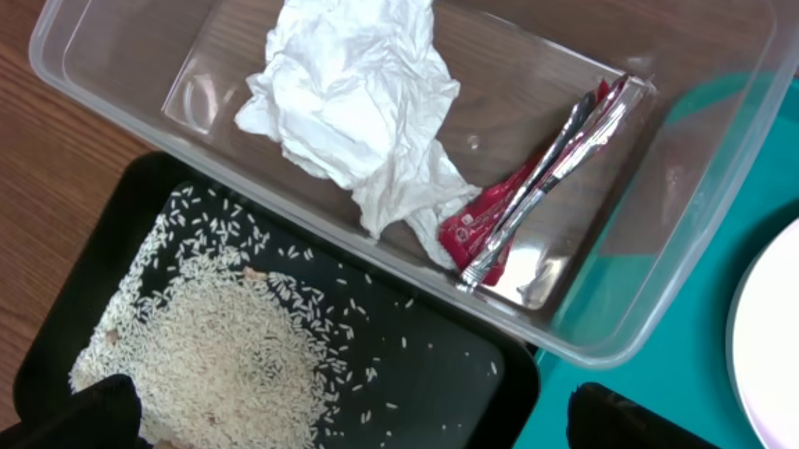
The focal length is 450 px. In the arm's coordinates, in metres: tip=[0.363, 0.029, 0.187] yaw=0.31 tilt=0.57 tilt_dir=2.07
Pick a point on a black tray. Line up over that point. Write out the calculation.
Black tray: pixel (436, 380)
Going straight down, the gripper lands at: (390, 326)
Error right in the picture: about 0.029 m
Error up in the picture: about -0.033 m
Picture right, in the arm's axes = (cos(yaw), sin(yaw)) = (cos(0.31), sin(0.31)) = (0.952, 0.305)
Picture up, in the arm's axes = (-sin(yaw), cos(yaw)) = (-0.305, 0.952)
Move = error right * picture right + error up * picture up = 0.029 * (0.952, 0.305) + (-0.033) * (-0.305, 0.952) = (0.038, -0.023) m
Goal = tip + move = (0.363, 0.029) + (0.038, -0.023) = (0.401, 0.006) m
Distance to move = sqrt(0.038^2 + (-0.023)^2) = 0.044 m
Lined up before moving (within 0.02 m)? 0.044 >= 0.02, so no
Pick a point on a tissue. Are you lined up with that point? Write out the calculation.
Tissue: pixel (353, 89)
Going straight down, the gripper lands at: (390, 326)
Error right in the picture: about -0.022 m
Error up in the picture: about 0.141 m
Picture right, in the arm's axes = (cos(yaw), sin(yaw)) = (cos(0.31), sin(0.31)) = (0.952, 0.305)
Picture up, in the arm's axes = (-sin(yaw), cos(yaw)) = (-0.305, 0.952)
Move = error right * picture right + error up * picture up = -0.022 * (0.952, 0.305) + 0.141 * (-0.305, 0.952) = (-0.064, 0.128) m
Goal = tip + move = (0.363, 0.029) + (-0.064, 0.128) = (0.299, 0.157) m
Distance to move = sqrt((-0.064)^2 + 0.128^2) = 0.143 m
Lined up (within 0.02 m)? 0.143 >= 0.02, so no
